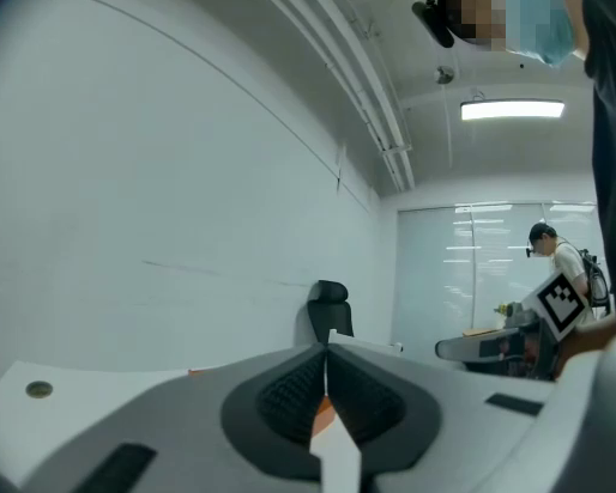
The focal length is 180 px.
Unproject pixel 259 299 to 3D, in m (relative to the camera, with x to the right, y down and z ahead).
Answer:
(-0.271, 0.292, 0.965)

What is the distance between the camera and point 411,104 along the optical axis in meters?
1.880

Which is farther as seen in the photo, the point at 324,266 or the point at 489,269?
the point at 489,269

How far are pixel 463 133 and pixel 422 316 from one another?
115.30 inches

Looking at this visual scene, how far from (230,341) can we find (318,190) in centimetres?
121.1

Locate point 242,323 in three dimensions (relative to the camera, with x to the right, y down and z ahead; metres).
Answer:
(-0.343, 0.395, 0.871)

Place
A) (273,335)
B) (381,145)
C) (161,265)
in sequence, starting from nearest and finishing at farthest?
1. (161,265)
2. (273,335)
3. (381,145)

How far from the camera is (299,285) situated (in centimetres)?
121.8

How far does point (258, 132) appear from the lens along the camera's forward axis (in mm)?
989

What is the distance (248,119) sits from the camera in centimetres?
93.2

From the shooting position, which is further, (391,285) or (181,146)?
(391,285)

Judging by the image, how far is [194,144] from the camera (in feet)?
2.331

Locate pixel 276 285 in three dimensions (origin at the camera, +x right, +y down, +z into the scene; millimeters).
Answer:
(-192, 233, 1069)

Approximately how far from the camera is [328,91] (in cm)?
168.5

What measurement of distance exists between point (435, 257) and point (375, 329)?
4.327ft

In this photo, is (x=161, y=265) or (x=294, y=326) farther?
(x=294, y=326)

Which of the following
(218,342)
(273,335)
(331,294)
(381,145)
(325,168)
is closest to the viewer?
(218,342)

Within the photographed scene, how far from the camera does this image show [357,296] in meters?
1.934

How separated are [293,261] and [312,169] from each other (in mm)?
755

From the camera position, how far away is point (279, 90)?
1.119 metres

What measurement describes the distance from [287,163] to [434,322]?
2.473 metres

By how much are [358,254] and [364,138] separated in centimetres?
177.8

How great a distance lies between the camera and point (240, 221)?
0.902m
